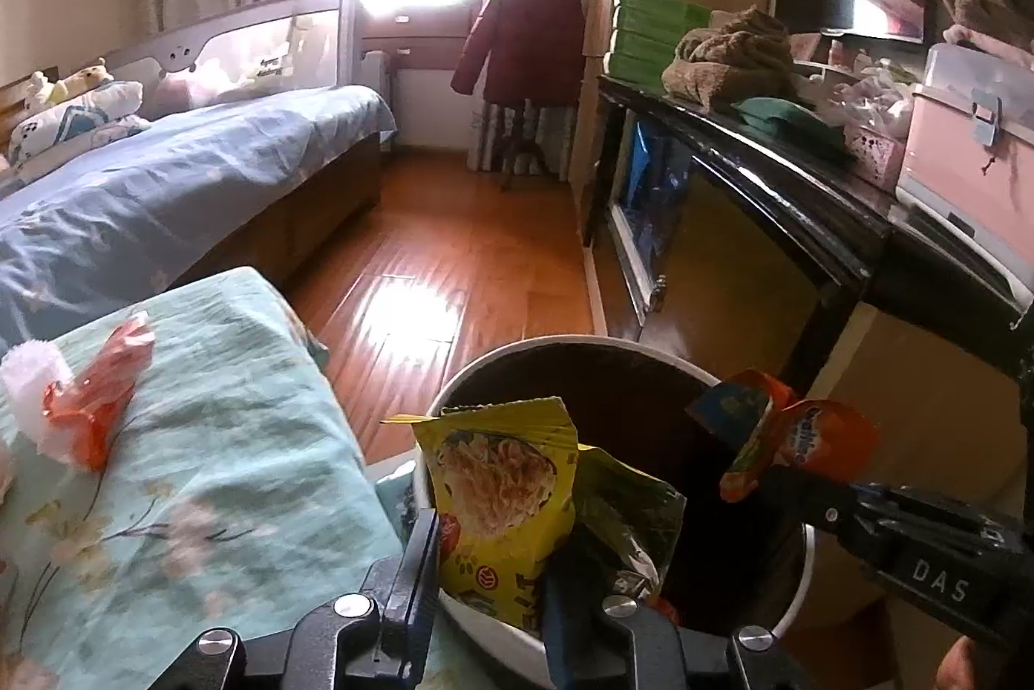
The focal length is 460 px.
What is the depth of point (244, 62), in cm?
136.5
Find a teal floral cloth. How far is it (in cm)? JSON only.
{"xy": [233, 508], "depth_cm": 19.5}
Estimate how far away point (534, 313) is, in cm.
122.7
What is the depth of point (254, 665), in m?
0.064
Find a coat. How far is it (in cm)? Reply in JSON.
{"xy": [530, 25], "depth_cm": 141.4}
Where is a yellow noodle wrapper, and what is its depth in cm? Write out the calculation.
Position in the image: (501, 465)
Opposite edges: (482, 407), (510, 624)
Size in pixels = √((510 - 482)² + (624 - 407)²) = 219 px
True size ≈ 5.1 cm
Distance = focal length × true size / size in pixels = 460 × 5.1 / 219 = 10.7 cm
